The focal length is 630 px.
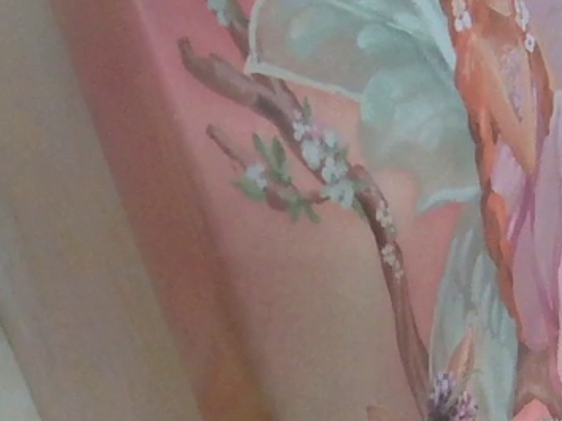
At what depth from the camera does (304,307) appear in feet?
0.245

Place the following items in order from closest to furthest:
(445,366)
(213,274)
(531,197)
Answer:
(213,274)
(445,366)
(531,197)

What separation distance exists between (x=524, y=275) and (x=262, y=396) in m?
0.062

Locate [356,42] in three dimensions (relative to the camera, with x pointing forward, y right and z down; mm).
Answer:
(86, 10, -22)

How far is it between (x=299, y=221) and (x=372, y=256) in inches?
0.52

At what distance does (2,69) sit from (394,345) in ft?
0.222

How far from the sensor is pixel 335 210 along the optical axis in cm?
8.0

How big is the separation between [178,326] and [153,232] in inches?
0.48

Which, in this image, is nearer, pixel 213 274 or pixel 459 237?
pixel 213 274

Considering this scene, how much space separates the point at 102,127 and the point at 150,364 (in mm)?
33

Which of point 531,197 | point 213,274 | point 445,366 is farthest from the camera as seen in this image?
point 531,197

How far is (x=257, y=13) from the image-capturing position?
7.6 centimetres

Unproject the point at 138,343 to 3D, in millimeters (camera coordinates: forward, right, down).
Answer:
(86, -20, 19)

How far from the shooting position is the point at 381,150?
0.285ft

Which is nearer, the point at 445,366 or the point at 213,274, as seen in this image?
the point at 213,274

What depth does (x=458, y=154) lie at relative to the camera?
0.099 m

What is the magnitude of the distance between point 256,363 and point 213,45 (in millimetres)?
36

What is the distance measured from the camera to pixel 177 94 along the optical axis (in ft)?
0.225

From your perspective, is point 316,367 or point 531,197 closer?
point 316,367

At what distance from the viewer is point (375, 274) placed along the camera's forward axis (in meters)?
0.083

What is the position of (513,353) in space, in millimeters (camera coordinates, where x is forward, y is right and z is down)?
(106, 40, 25)

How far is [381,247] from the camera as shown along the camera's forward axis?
85 mm

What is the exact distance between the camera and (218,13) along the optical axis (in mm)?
73
